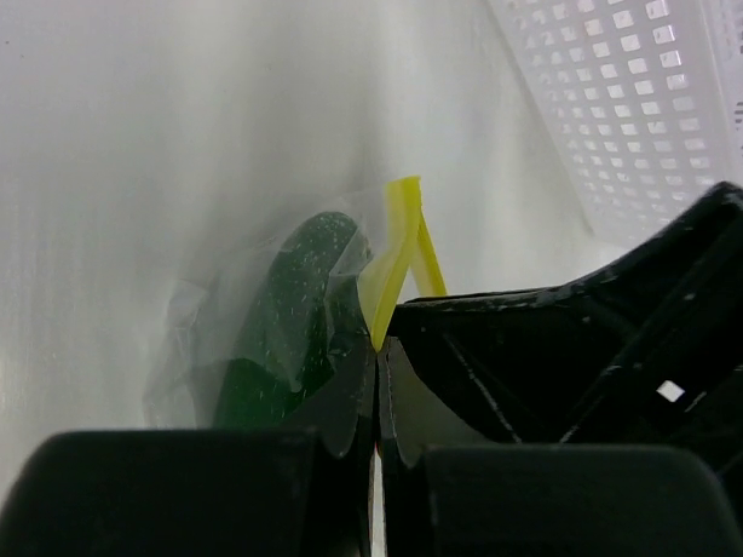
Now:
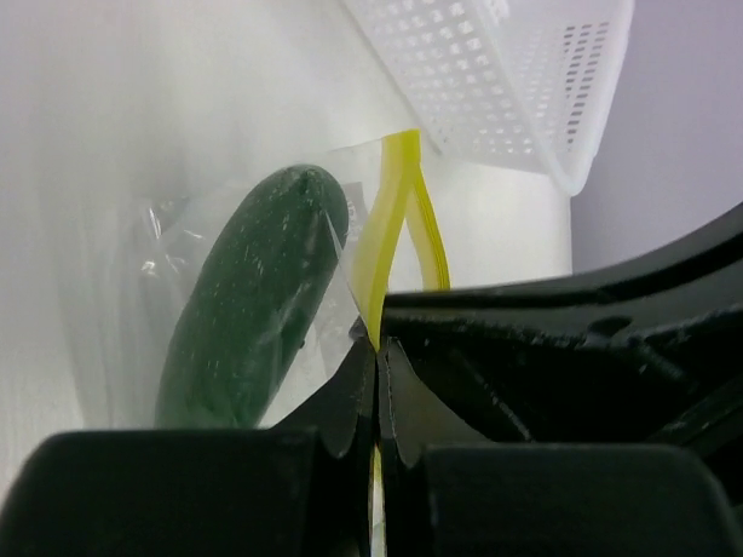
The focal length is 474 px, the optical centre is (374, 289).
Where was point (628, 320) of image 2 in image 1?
moved
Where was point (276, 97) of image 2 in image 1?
[430, 163]
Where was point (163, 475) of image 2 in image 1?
on the gripper
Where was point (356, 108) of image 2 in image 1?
[510, 179]
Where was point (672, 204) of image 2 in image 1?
out of view
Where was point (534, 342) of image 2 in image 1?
moved
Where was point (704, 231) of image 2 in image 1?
moved
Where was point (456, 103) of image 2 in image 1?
[636, 187]
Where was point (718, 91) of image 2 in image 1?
out of view
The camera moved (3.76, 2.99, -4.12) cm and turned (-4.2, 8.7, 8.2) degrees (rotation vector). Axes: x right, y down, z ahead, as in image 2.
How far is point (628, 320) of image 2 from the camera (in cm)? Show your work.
Match in image 1: it moved, so can't triangulate
Depth by eye ≈ 11.2 cm
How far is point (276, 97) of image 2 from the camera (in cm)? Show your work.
Match in image 1: (430, 163)
Lens distortion: small
Without the rotation = (430, 163) rotated by (4.2, -8.7, -8.2) degrees = (337, 124)
Disparity in x = 337 - 276 = 61 px
Pixels from centre = 337 - 374 = -37 px
Depth = (focal length · move right - pixels from centre · move ahead) / disparity = (474 · 3.76 - (-37) · (-4.12)) / 61 = (1782.24 - 152.44) / 61 = 1629.8 / 61 = 26.7 cm
